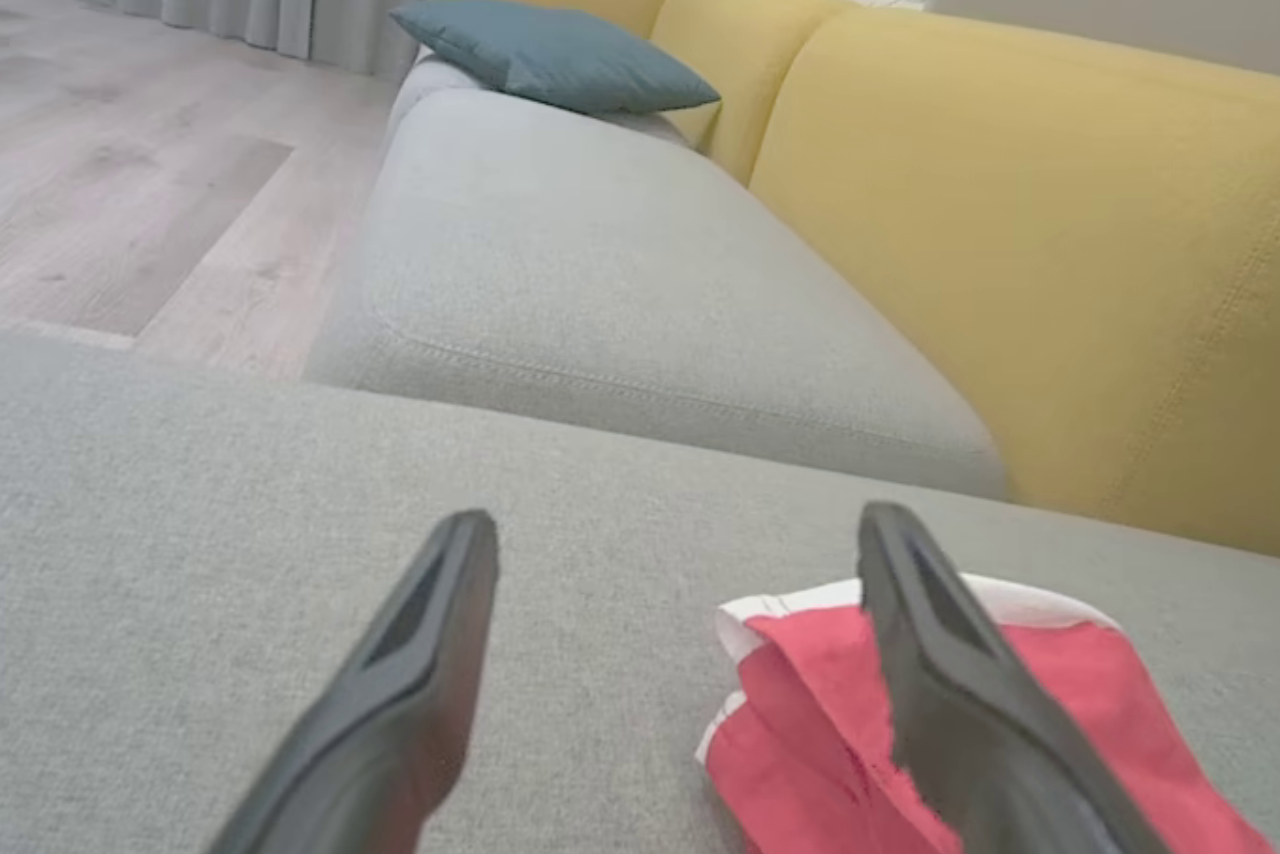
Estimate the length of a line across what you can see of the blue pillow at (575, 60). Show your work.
Real span ≈ 65.6 cm
Edge pixels: (391, 12), (717, 98)
Span in pixels = √((717 - 391)² + (98 - 12)²) = 337 px
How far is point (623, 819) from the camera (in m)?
0.26
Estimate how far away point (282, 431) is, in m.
0.40
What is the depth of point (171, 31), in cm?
314.4
